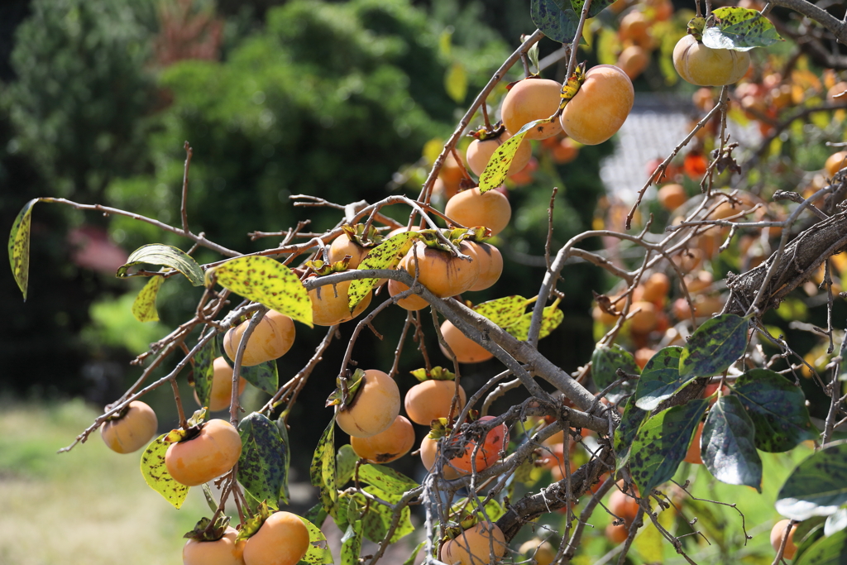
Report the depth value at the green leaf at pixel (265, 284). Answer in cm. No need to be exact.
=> About 74 cm.
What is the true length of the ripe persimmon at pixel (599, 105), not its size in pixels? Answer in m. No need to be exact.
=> About 0.07 m.
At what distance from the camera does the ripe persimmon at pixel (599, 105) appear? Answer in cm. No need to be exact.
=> About 86 cm.
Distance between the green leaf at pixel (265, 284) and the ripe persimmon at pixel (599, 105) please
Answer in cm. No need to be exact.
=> About 34 cm.
